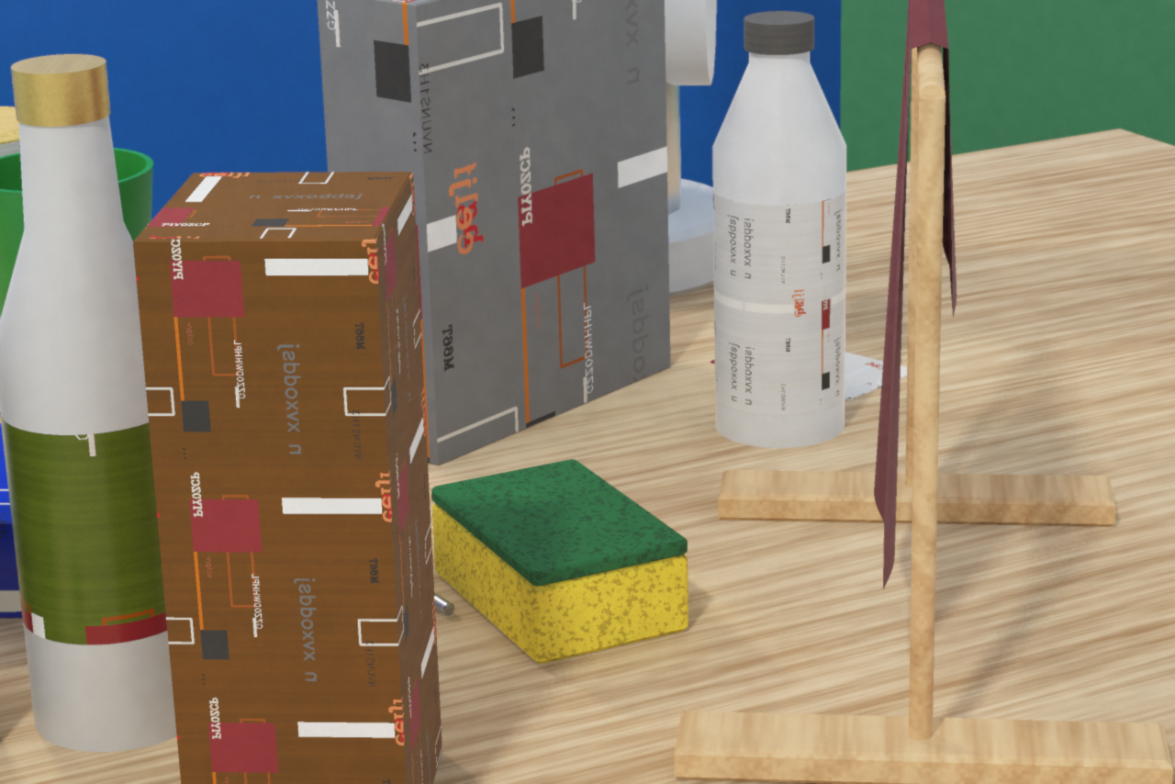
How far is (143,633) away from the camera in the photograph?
2.823 ft

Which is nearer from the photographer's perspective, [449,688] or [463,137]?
[449,688]

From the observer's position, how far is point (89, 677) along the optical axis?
33.91 inches

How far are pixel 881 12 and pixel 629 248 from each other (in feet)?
13.898

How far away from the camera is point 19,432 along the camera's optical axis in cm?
83.9

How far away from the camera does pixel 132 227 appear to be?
3.861ft

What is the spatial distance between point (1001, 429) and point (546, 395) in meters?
0.205

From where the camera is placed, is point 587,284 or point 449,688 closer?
point 449,688

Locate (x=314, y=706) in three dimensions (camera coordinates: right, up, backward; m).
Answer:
(-0.083, -0.095, -0.776)

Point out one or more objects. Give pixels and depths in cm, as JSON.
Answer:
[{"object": "bottle", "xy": [779, 247], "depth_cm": 109.7}, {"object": "box", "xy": [292, 476], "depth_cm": 75.2}]

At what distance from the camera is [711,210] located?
1370 millimetres

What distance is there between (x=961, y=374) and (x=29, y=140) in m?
0.538

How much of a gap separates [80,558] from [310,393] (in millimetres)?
147

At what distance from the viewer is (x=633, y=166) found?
118.2 cm

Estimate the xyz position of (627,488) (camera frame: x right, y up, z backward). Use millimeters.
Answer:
(17, -41, -1087)

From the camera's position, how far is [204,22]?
1.742m

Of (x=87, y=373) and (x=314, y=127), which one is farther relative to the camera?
(x=314, y=127)

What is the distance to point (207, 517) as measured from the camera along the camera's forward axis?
75.8 centimetres
